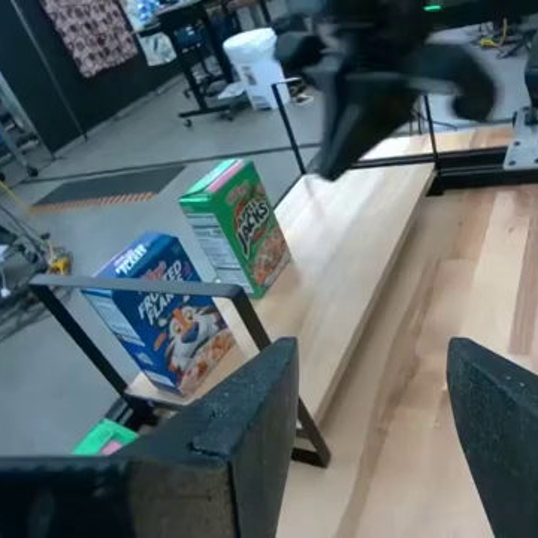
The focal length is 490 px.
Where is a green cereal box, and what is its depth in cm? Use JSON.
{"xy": [227, 208], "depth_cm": 44.4}
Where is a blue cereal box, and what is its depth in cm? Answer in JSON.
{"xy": [171, 329], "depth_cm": 38.6}
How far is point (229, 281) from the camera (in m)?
0.492
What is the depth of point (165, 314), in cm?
38.1
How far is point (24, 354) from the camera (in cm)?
229.5
